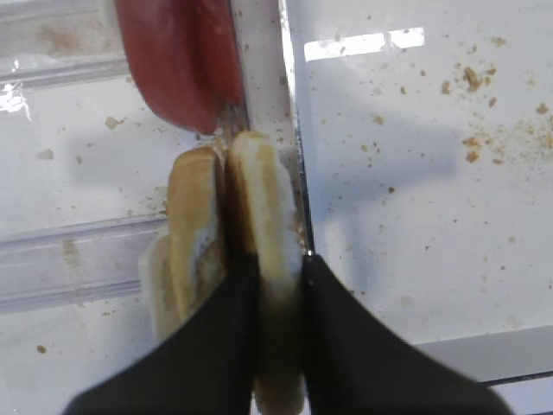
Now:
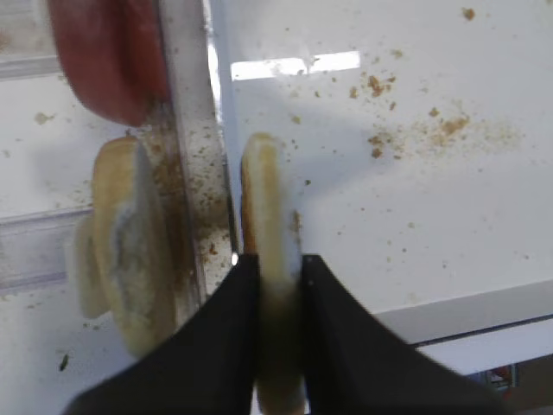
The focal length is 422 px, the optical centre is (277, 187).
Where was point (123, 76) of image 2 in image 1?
[197, 82]
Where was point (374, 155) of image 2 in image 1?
[469, 159]
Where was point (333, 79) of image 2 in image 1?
[422, 73]
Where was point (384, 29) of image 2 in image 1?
[484, 13]
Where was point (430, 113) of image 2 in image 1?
[538, 110]
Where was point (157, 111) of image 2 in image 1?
[228, 113]
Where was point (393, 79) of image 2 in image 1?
[493, 70]
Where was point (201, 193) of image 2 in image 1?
hidden
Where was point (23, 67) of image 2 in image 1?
[93, 70]
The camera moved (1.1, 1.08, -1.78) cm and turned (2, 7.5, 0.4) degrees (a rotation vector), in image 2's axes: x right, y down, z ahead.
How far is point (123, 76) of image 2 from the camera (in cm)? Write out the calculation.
In image 1: (197, 82)
Lens distortion: small
Corrected for the turn = (197, 82) rotated by (-2, -7.5, -0.4) degrees = (138, 95)
Disparity in y = 95 - 76 = 19 px
Pixels from centre = 95 - 187 = -92 px
Depth = (focal length × move down - pixels from centre × move ahead) / disparity = (422 × 1.08 - (-92) × (-1.78)) / 19 = (455.76 - 163.76) / 19 = 292 / 19 = 15.4 cm
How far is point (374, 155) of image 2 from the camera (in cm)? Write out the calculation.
In image 1: (469, 159)
Lens distortion: small
Corrected for the turn = (469, 159) rotated by (-2, -7.5, -0.4) degrees = (405, 174)
Disparity in x = 405 - 374 = 31 px
Pixels from centre = 405 - 277 = 128 px
Depth = (focal length × move right - pixels from centre × move ahead) / disparity = (422 × 1.1 - 128 × (-1.78)) / 31 = (464.2 - (-227.84)) / 31 = 692.04 / 31 = 22.3 cm
